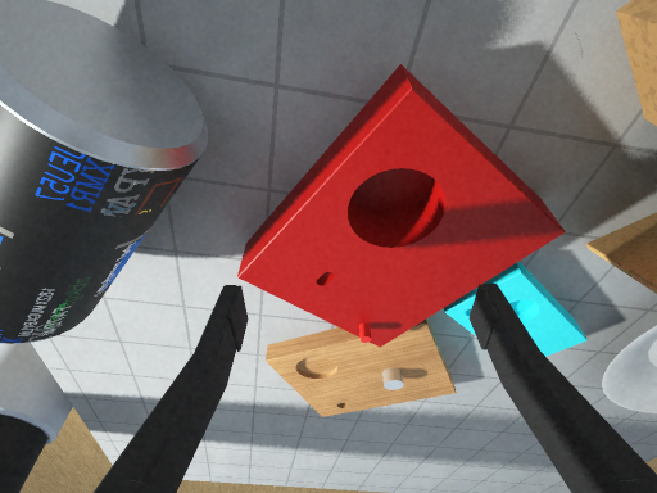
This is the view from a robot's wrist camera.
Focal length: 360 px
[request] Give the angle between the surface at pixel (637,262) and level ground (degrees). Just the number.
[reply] 50
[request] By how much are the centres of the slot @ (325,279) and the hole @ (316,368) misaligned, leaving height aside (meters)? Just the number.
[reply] 0.107
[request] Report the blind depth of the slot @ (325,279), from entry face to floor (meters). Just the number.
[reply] 0.003
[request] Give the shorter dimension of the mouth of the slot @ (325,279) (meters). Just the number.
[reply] 0.006
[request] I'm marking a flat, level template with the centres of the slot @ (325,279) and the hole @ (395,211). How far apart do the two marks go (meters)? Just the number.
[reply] 0.051
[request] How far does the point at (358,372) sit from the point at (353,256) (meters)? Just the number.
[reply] 0.129
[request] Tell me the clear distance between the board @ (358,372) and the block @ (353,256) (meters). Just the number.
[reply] 0.005
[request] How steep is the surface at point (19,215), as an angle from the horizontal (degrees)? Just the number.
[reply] 2
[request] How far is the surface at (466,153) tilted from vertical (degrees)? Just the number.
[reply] 90
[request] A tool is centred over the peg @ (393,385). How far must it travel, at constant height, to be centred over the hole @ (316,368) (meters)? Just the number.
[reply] 0.055
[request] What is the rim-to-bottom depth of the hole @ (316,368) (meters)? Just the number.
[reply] 0.004
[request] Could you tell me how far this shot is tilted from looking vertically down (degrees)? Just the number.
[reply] 42
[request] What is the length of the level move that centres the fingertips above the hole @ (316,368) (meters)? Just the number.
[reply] 0.133
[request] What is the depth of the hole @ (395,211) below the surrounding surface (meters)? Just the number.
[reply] 0.025
